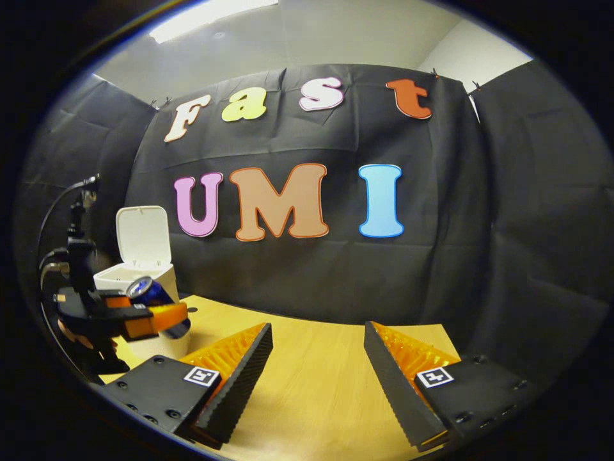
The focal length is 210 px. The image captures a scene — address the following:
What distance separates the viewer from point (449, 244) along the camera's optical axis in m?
0.641

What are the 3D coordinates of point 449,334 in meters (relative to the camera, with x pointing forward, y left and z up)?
(0.634, -0.609, -0.483)

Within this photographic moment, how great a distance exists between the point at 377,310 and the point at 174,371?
774mm

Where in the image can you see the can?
(151, 294)

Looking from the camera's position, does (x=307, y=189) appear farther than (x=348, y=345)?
Yes

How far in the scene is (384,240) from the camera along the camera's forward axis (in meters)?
0.695

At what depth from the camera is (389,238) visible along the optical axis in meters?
0.690

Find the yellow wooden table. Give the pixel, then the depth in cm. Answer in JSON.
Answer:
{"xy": [322, 384], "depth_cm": 35.6}

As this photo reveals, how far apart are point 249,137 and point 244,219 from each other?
403mm

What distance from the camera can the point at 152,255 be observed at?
520mm

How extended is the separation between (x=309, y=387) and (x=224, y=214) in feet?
2.476

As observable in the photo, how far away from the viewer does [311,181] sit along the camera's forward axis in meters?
0.737

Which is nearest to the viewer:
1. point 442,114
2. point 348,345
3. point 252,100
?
point 348,345

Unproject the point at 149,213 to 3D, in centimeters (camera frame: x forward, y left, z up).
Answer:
(50.2, 47.6, 7.3)

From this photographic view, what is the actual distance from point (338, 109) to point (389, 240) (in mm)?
619

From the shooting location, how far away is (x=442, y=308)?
64.6cm

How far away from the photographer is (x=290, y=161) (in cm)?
75.3

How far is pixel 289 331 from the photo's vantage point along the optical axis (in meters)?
0.633

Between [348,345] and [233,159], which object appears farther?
[233,159]
